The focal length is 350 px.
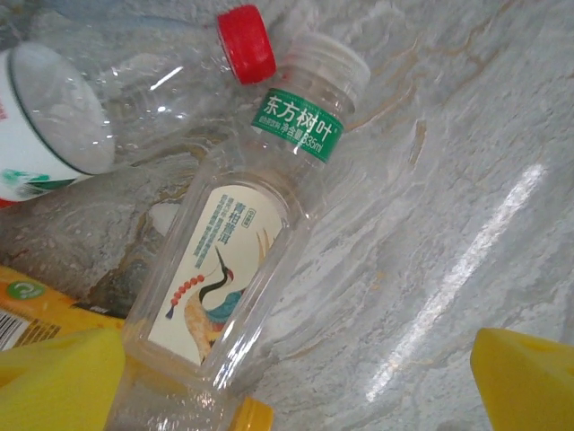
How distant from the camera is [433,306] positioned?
0.20 meters

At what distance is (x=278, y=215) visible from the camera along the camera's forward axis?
0.14 metres

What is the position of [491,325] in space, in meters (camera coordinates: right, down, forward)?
(0.116, 0.063, 0.202)

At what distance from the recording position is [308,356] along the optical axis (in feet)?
0.68

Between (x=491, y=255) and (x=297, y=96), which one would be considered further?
(x=491, y=255)

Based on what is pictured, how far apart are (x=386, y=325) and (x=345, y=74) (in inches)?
5.47

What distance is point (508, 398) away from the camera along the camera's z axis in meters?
0.08

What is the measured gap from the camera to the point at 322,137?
0.15 meters

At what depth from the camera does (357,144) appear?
0.20 m

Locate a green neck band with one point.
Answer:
[298, 125]

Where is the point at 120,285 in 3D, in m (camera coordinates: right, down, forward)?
(-0.102, 0.041, 0.208)

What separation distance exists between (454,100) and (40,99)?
0.653ft

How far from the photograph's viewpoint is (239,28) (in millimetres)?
147

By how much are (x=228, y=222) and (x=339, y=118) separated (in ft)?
0.21

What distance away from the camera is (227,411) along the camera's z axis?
0.17 m

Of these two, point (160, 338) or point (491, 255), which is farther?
point (491, 255)

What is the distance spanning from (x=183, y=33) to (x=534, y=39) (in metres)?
0.19
